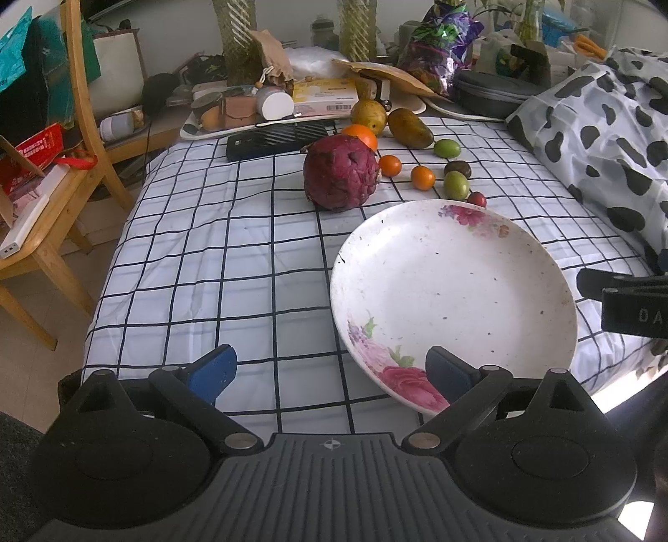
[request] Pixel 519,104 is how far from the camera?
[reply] 40.9 centimeters.
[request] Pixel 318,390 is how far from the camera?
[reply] 20.1 centimeters.
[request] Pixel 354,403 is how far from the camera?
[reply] 19.5 centimeters.
